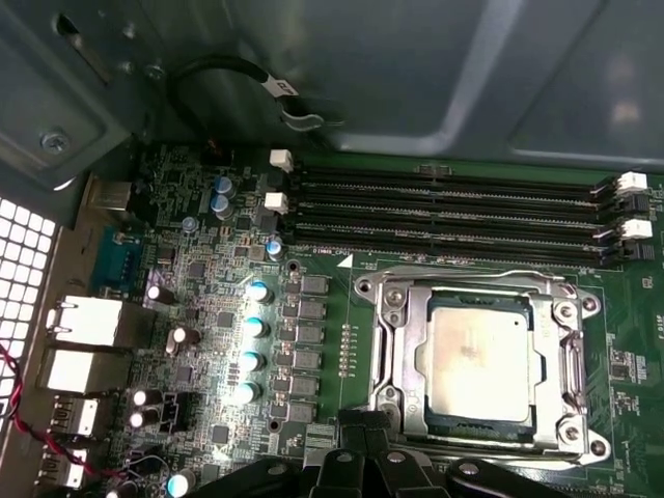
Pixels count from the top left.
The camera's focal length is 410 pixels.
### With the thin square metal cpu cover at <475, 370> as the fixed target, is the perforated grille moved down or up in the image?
Down.

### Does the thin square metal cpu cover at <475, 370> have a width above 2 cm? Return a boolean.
True

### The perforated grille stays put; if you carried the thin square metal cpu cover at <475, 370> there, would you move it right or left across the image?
Left.

